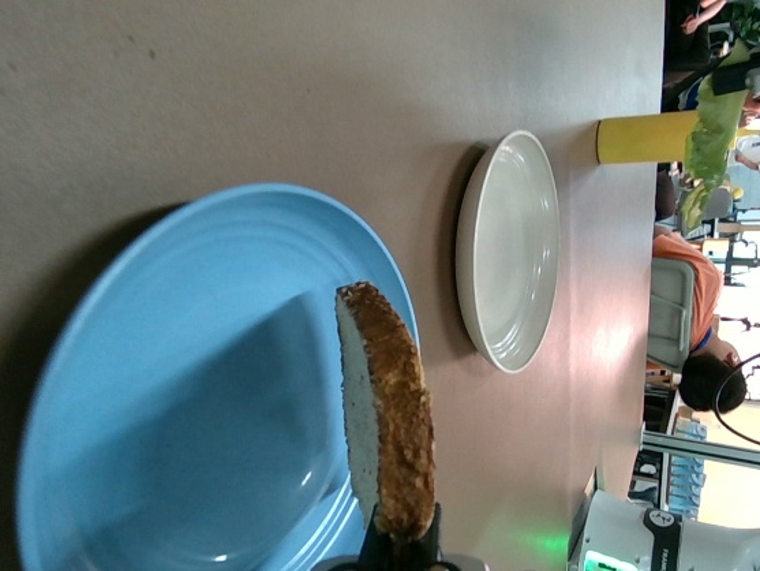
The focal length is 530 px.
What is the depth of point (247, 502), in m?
0.231
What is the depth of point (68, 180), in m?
0.164
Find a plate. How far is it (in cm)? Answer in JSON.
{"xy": [178, 439], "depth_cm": 19.8}
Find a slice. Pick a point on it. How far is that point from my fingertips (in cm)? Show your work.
Where the fingertips would meet: pixel (407, 533), depth ≈ 16.4 cm
Slice: pixel (390, 424), depth ≈ 13.2 cm
Forward = object depth - fingertip depth = 13.2 - 16.4 = -3.2 cm
Right of the fingertips ≈ -0.2 cm
Down from the fingertips ≈ -4.0 cm
Distance = √(forward² + right² + down²) = √((-3.2)² + (-0.2)² + (-4.0)²) = 5.1 cm
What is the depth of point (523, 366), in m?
0.491
